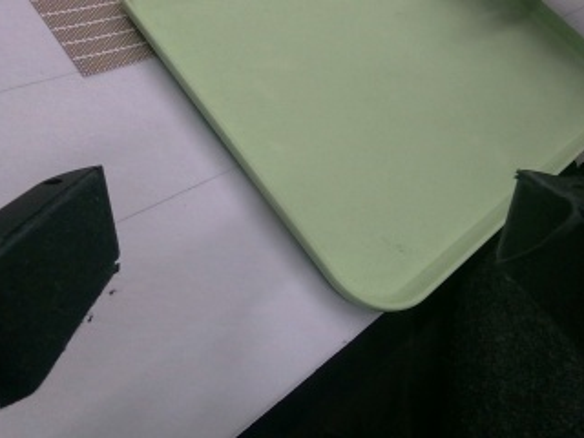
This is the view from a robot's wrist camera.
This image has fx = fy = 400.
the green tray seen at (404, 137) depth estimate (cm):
26.2
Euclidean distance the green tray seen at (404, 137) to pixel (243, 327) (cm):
16.3
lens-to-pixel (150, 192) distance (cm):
19.4
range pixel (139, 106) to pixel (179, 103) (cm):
2.2
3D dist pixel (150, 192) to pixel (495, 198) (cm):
21.4
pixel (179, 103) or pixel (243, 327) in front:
pixel (243, 327)
